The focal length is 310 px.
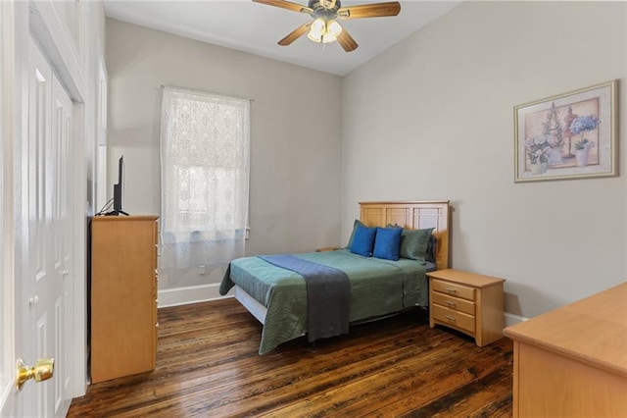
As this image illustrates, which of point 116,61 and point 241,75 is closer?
point 116,61

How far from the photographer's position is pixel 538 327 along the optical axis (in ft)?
3.82

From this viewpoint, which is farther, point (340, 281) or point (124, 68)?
point (124, 68)

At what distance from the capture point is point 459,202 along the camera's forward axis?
3.47m

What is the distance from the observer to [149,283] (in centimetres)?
237

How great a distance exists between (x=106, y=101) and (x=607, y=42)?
15.7ft

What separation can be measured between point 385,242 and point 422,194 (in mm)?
812

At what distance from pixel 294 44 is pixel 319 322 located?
356cm

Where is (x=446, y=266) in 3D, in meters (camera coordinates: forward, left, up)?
(3.56, -1.51, -0.65)

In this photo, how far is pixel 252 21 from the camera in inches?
145

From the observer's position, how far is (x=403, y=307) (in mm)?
3170

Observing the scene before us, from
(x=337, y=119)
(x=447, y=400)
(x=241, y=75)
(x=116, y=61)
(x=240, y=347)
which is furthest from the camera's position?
(x=337, y=119)

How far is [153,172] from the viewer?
3.88m

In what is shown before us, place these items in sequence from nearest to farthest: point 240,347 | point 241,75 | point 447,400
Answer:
point 447,400 < point 240,347 < point 241,75

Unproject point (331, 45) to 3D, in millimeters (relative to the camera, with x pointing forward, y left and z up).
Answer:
(4262, -248, 2228)

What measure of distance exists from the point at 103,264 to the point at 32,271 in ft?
3.68

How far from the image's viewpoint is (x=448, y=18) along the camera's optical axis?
3.55 m

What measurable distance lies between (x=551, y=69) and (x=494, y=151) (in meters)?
0.81

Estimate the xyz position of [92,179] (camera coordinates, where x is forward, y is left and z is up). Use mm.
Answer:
(2348, 1662, 225)

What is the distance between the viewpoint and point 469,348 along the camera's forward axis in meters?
2.76

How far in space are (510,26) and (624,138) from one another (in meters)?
1.45

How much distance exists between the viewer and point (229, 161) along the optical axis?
4.25 metres

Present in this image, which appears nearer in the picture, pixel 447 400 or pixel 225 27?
pixel 447 400
